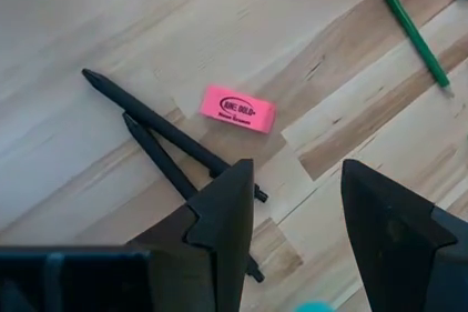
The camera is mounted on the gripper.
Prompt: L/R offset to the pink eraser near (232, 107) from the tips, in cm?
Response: left: 3.7cm

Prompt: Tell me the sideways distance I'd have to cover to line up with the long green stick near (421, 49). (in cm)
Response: right: 11.0cm

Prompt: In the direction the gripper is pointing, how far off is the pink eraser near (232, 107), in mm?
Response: about 138mm

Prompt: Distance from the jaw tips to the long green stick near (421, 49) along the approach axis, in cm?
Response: about 19.2cm

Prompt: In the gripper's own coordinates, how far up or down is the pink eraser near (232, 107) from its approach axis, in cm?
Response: down: 2.4cm

